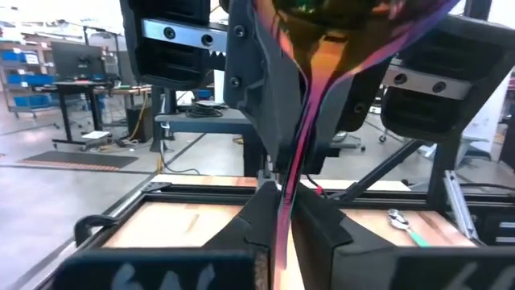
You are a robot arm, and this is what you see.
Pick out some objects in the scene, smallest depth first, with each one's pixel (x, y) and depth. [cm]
spoon with green handle: [397, 220]; 57.3 cm
dark floor mat: [54, 158]; 335.4 cm
black standing desk: [63, 89]; 348.3 cm
black computer monitor: [72, 61]; 349.4 cm
blue storage bin: [12, 79]; 426.4 cm
blue storage bin: [38, 80]; 437.6 cm
metal shelving rack: [19, 97]; 439.1 cm
blue storage bin: [33, 101]; 449.3 cm

